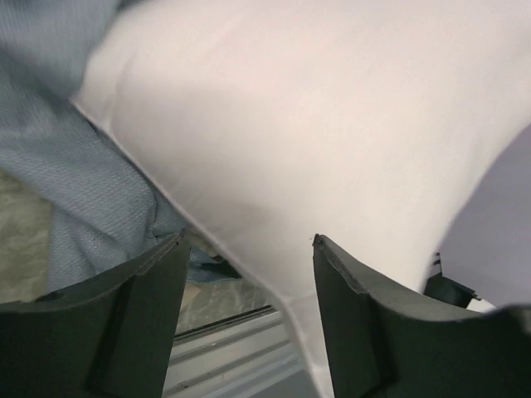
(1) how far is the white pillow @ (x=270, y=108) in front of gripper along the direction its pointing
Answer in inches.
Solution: 3.9 in
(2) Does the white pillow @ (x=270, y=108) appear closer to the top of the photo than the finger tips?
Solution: yes
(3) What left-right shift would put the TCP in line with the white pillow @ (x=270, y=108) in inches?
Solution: right 0.3 in
